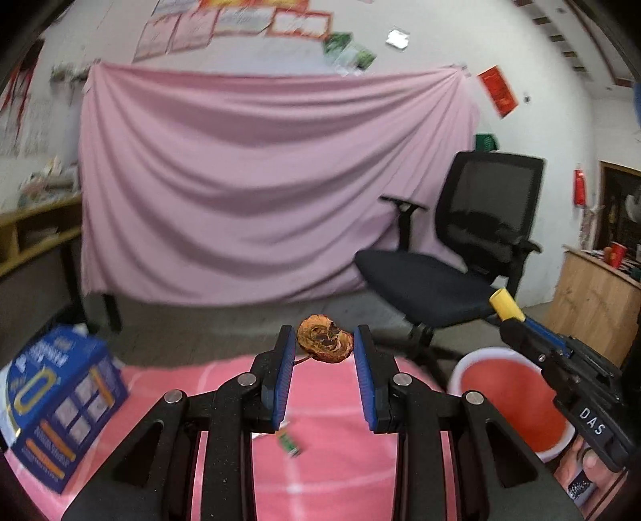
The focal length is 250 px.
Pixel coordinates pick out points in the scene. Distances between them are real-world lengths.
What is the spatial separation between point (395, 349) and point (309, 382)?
766 millimetres

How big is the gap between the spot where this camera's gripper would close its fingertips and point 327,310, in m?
1.086

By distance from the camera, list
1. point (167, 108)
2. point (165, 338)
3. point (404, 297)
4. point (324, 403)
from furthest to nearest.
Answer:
point (165, 338), point (167, 108), point (404, 297), point (324, 403)

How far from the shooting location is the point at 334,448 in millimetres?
206

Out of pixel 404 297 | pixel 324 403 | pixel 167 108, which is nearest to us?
pixel 324 403

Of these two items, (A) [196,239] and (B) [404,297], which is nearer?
(B) [404,297]

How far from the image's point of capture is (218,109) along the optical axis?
2.397 feet

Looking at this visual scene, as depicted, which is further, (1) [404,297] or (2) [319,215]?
(2) [319,215]

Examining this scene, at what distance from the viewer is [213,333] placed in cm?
112.2

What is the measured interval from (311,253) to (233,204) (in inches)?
14.54

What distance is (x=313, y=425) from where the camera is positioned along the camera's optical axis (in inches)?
9.28

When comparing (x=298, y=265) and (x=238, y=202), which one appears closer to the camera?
(x=238, y=202)

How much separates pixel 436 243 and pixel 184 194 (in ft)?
3.684

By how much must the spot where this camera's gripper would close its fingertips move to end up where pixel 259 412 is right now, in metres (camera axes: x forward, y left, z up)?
(-0.064, 0.020, -0.010)

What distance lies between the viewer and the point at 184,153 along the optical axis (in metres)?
0.755

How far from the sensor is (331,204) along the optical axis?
3.190 feet

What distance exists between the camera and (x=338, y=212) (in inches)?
39.09

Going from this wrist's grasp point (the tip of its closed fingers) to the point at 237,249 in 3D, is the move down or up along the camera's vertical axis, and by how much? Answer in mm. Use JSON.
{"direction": "up", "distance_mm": 117}

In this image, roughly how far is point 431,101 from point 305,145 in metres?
0.676

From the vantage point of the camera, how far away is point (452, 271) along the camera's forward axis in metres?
0.782

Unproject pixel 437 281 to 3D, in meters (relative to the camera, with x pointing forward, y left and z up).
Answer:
(0.664, -0.340, -0.034)

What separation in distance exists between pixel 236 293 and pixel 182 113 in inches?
30.75

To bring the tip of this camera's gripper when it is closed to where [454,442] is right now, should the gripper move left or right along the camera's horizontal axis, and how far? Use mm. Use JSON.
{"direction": "right", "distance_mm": 43}

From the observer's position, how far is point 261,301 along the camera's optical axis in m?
1.003

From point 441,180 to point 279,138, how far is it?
0.749 m

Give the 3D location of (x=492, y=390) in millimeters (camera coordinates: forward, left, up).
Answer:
(379, -363, -254)

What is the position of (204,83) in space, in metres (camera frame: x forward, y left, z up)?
(0.674, 0.458, 0.736)
